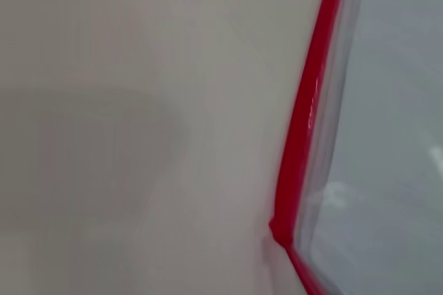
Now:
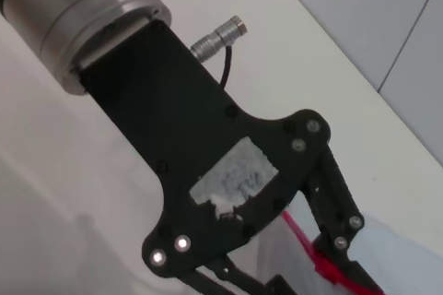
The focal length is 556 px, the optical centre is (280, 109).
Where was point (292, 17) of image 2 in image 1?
out of view
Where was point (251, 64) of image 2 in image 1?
out of view
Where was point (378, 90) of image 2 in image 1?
out of view
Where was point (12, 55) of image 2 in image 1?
out of view
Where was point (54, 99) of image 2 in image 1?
out of view
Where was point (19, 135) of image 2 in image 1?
out of view
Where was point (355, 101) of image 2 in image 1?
out of view
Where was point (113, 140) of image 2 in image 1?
out of view
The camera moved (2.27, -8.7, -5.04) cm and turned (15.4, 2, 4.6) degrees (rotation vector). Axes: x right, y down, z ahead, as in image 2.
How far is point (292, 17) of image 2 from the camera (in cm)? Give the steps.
Same point in image 1: out of view, so can't triangulate
Depth by eye ≈ 68.3 cm
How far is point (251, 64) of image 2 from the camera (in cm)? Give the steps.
Same point in image 1: out of view, so can't triangulate
Depth by eye ≈ 56.2 cm
